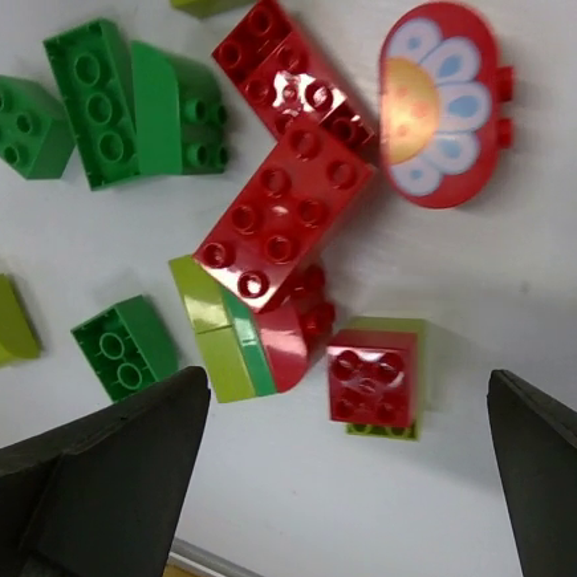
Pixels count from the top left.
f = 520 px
Which direction and how far sideways to align the fingertips with the small red square brick at x=374, y=376? Reply in plain English.
Should be 0.9 cm right.
Compute the lateral displacement of the long red brick at x=268, y=234 from the center of the fingertips. Reply in plain English.
2.8 cm left.
How far is the long red brick at x=268, y=234 in front of your fingers, counting only the direction they point? Reply in plain English.
5.5 cm.
